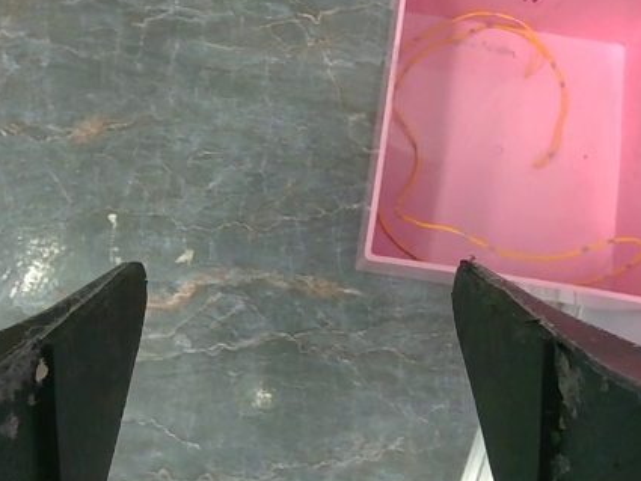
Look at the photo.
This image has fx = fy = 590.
Q: How far apart, point to point, are the surface at (x=335, y=353) and the surface at (x=540, y=465)? Reply in plain English.
A: Around 233 mm, point to point.
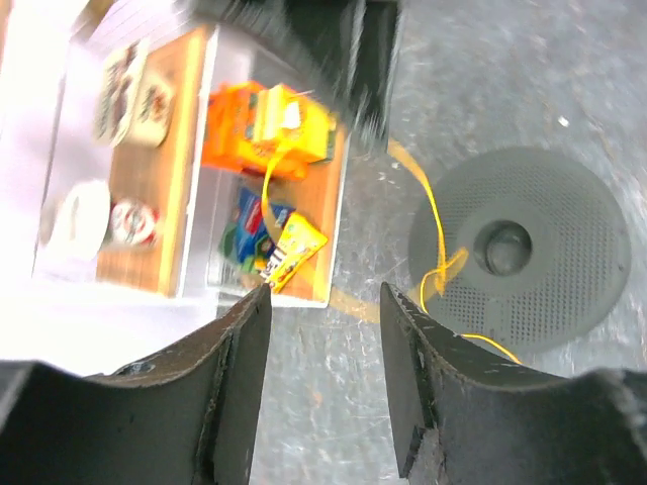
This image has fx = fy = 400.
Q: How far apart, point to point, are the surface at (x=617, y=340) and the surface at (x=236, y=258)? Reply in plain English.
A: Around 482 mm, point to point.
